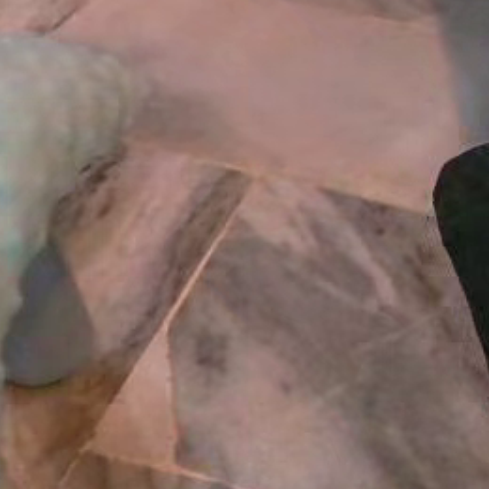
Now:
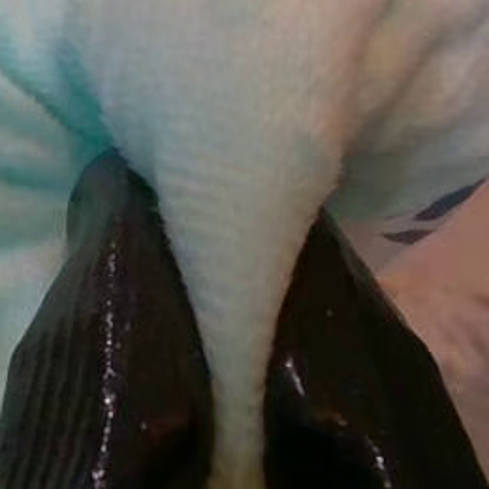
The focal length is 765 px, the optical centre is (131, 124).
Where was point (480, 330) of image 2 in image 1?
[319, 217]
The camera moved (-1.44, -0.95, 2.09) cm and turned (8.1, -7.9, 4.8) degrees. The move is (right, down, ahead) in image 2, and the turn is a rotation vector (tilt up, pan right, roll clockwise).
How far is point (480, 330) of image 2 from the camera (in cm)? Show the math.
Same point in image 1: (319, 217)
Lens distortion: small
Without the rotation = (319, 217) rotated by (-8.1, 7.9, -4.8) degrees = (455, 314)
Shift in x = 455 - 480 = -25 px
Pixels from centre = 455 - 131 = 324 px
Depth = (focal length × move right - pixels from centre × move ahead) / shift = (765 × (-1.44) - 324 × 2.09) / (-25) = (-1101.6 - 677.16) / (-25) = -1778.76 / (-25) = 71.2 cm
